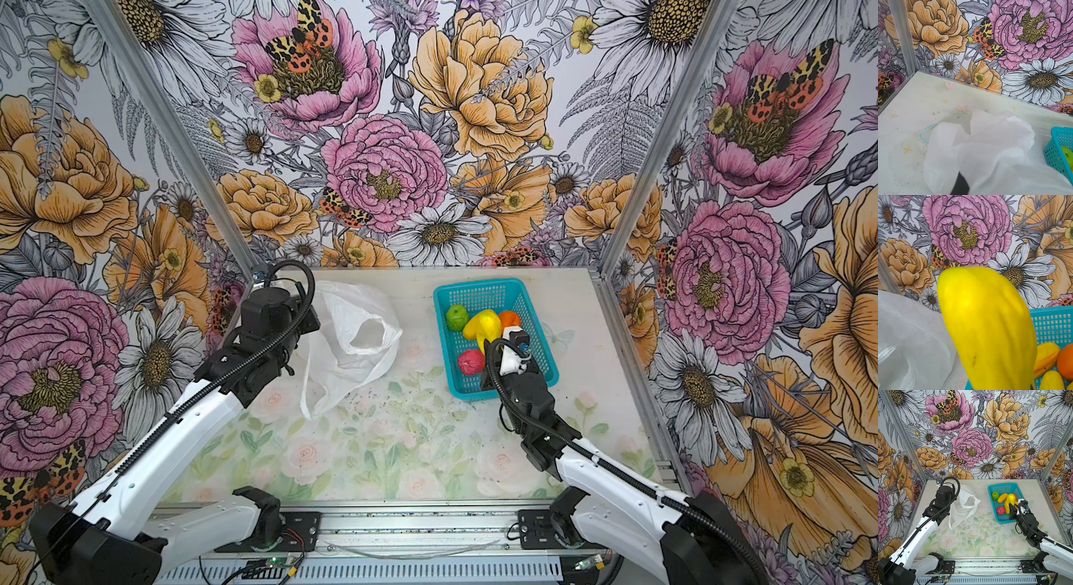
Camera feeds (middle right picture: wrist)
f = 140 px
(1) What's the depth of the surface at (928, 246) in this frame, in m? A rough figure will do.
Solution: It's about 0.67 m away.
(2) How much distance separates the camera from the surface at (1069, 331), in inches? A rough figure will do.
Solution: About 13 in from the camera.
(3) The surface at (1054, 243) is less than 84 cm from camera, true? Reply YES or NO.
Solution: YES.
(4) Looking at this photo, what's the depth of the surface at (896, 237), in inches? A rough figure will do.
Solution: It's 29 in away.
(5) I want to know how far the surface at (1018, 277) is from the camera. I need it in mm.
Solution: The surface at (1018, 277) sits about 541 mm away.
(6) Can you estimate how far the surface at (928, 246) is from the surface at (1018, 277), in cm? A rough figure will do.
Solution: Approximately 40 cm.
